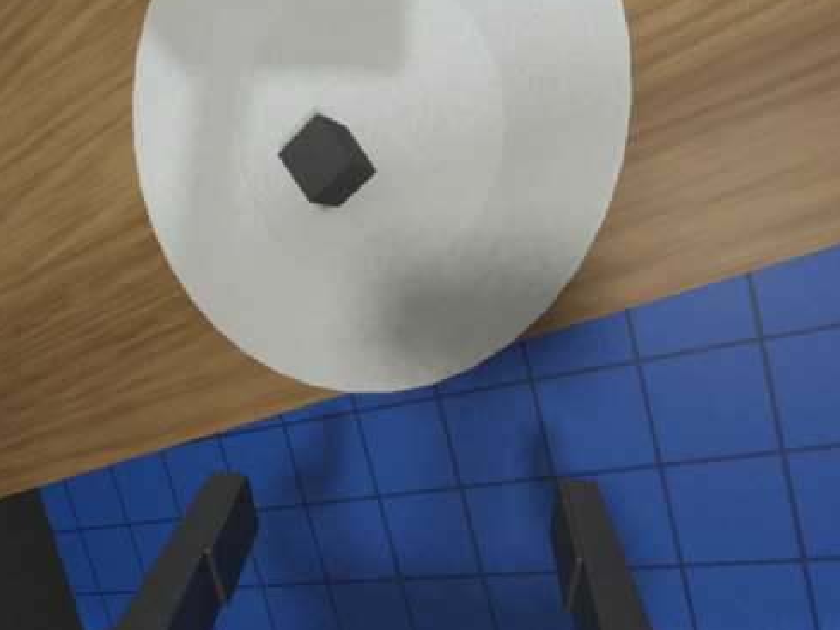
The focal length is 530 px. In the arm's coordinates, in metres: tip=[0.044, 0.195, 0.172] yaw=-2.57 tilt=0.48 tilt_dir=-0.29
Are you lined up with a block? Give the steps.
Block: at (327, 162)
Going straight down, the gripper lands at: (504, 394)
Error right in the image ~ -0.073 m
Error up in the image ~ 0.101 m
Image right, in the arm's axes = (cos(yaw), sin(yaw)) = (cos(-2.57), sin(-2.57)) = (-0.841, -0.541)
Image up, in the arm's axes = (-sin(yaw), cos(yaw)) = (0.541, -0.841)
Move = error right * image right + error up * image up = -0.073 * (-0.841, -0.541) + 0.101 * (0.541, -0.841) = (0.116, -0.045) m
Goal = tip + move = (0.044, 0.195) + (0.116, -0.045) = (0.160, 0.150) m
Length of the move = sqrt(0.116**2 + (-0.045)**2) = 0.124 m
Lined up (within 0.02 m)? 0.124 >= 0.02, so no
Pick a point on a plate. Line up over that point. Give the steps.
Plate: at (430, 84)
Going straight down, the gripper lands at: (504, 394)
Error right in the image ~ -0.038 m
Error up in the image ~ 0.135 m
Image right, in the arm's axes = (cos(yaw), sin(yaw)) = (cos(-2.57), sin(-2.57)) = (-0.841, -0.541)
Image up, in the arm's axes = (-sin(yaw), cos(yaw)) = (0.541, -0.841)
Move = error right * image right + error up * image up = -0.038 * (-0.841, -0.541) + 0.135 * (0.541, -0.841) = (0.105, -0.093) m
Goal = tip + move = (0.044, 0.195) + (0.105, -0.093) = (0.149, 0.102) m
Length of the move = sqrt(0.105**2 + (-0.093)**2) = 0.140 m
Lined up before moving (within 0.02 m)? 0.140 >= 0.02, so no
